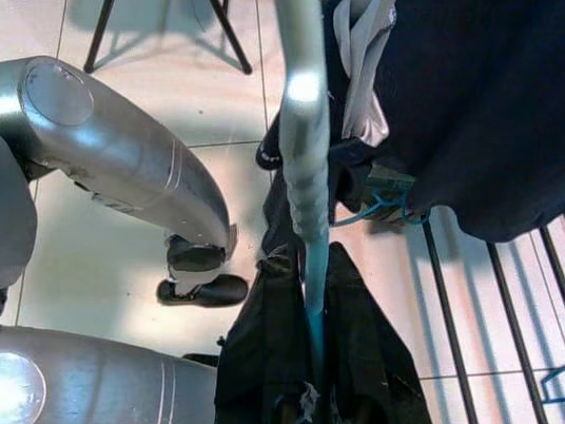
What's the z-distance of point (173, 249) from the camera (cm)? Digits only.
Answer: 53.8
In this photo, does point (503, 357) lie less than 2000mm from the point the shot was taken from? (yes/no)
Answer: Yes
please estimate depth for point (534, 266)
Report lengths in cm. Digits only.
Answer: 85.1
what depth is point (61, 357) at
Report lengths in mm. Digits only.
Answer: 272
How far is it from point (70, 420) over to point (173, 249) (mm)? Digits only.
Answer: 287
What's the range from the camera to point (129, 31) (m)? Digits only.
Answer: 1.131
